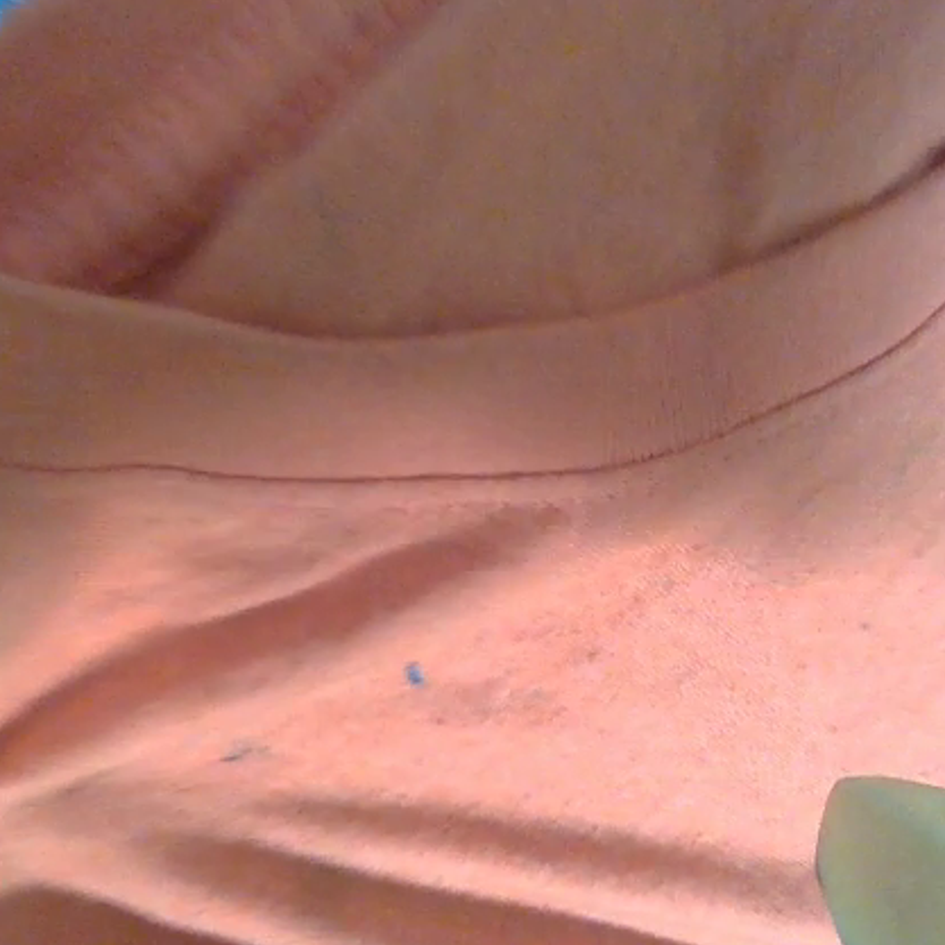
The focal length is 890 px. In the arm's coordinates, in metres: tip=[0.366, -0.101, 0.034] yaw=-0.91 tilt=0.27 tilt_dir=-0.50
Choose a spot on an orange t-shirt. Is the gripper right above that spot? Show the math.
Orange t-shirt: at (368, 685)
Going straight down, the gripper lands at: (353, 729)
Gap right in the image ≈ 0.003 m
Gap up in the image ≈ 0.007 m
Image right, in the arm's axes = (cos(yaw), sin(yaw)) = (cos(-0.91), sin(-0.91)) = (0.614, -0.790)
Image up, in the arm's axes = (-sin(yaw), cos(yaw)) = (0.790, 0.614)
Move = gap right × image right + gap up × image up = 0.003 × (0.614, -0.790) + 0.007 × (0.790, 0.614) = (0.007, 0.002) m
Target = tip + move = (0.366, -0.101) + (0.007, 0.002) = (0.373, -0.099) m
Length of the move = √(0.007² + 0.002²) = 0.007 m
Lined up (within 0.02 m)? 0.007 < 0.02, so yes
